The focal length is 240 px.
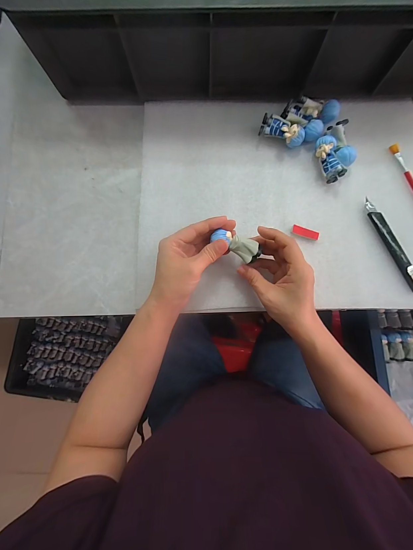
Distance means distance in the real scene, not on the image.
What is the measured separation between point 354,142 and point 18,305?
1.733 ft

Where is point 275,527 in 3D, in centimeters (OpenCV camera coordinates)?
(4.8, 17.4, 16.7)

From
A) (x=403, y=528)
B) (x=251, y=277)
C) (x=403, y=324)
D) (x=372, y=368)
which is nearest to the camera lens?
(x=403, y=528)

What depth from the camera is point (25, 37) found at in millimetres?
289

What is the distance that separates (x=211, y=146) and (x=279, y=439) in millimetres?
381

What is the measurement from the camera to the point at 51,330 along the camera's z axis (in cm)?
99.7

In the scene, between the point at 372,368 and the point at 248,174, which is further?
the point at 372,368

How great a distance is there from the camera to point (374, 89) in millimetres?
353

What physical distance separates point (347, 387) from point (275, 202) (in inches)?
10.05

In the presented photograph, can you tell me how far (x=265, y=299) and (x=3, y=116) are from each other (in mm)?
477

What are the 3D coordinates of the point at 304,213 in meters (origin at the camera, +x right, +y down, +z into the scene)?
(0.139, -0.087, 0.345)

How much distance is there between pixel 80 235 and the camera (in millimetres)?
344

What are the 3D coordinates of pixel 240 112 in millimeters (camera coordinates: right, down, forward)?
(51, -247, 367)

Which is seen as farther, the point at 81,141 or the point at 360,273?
the point at 81,141

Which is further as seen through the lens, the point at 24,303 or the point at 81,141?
the point at 81,141

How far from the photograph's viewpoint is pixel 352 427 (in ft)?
0.947

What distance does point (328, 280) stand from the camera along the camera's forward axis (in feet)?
1.085

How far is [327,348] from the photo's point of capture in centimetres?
28.9

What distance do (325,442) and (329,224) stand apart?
26.2cm

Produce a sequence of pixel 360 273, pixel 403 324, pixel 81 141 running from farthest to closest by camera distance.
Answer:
pixel 403 324
pixel 81 141
pixel 360 273

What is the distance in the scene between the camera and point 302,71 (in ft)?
1.110

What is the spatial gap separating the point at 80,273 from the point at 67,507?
0.240 m

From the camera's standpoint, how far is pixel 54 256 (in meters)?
0.335
